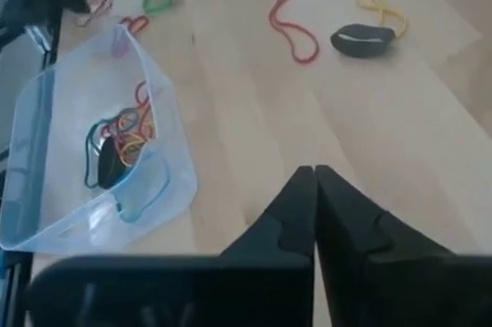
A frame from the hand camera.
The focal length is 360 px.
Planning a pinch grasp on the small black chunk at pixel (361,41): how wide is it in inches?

1.1

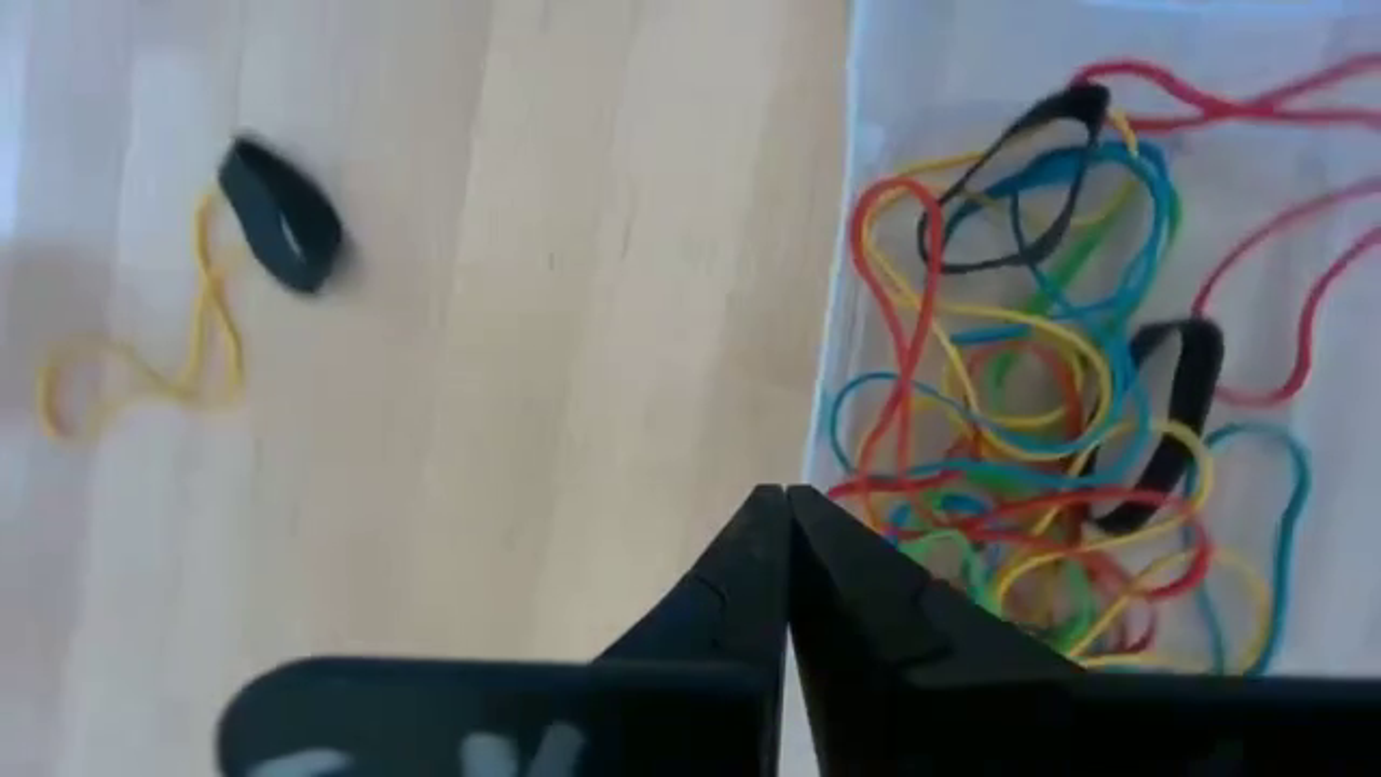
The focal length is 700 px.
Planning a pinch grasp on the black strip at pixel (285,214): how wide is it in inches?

1.1

